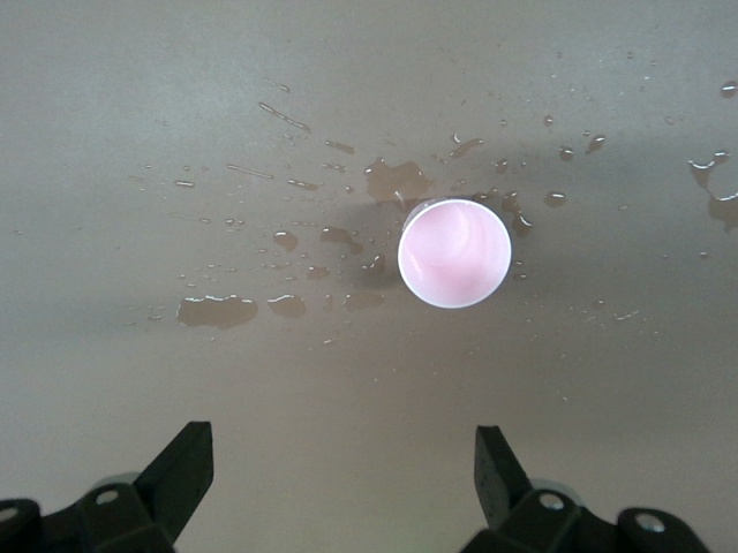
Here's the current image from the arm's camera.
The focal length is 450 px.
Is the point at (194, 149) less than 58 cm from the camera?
Yep.
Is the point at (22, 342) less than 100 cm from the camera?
Yep.
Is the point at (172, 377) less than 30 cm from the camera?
Nope.
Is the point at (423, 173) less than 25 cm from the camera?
Nope.
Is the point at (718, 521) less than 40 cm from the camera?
Nope.
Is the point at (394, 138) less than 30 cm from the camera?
Nope.
